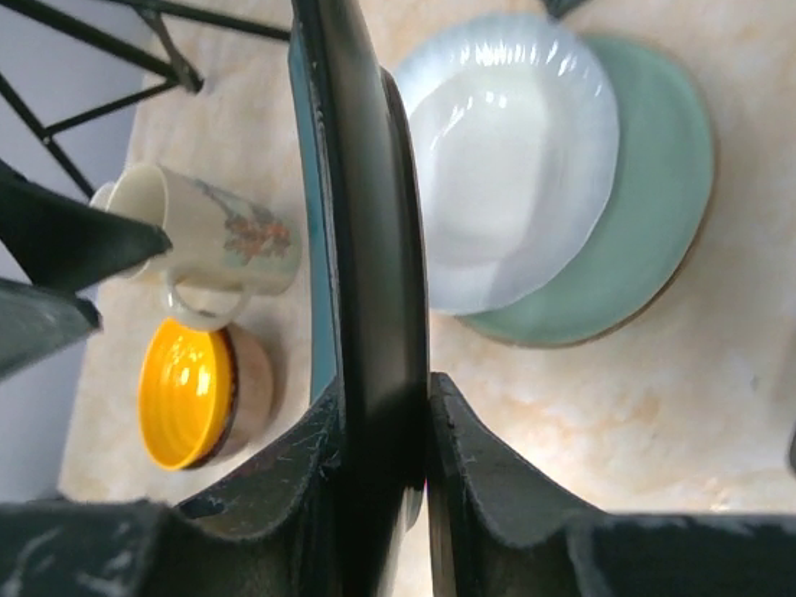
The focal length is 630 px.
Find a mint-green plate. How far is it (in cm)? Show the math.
Location: (628, 260)
Edge pixels: (549, 345), (673, 60)
Apparent span = √((673 − 549)² + (345 − 60)²) = 311 px
Actual span ≈ 17.6 cm
Distance from the camera = focal length × actual span / apparent span = 630 × 17.6 / 311 = 35.7 cm
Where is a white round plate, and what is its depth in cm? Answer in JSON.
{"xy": [505, 90], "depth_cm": 38.8}
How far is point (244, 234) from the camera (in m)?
0.49
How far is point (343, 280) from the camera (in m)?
0.09
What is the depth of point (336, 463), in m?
0.09
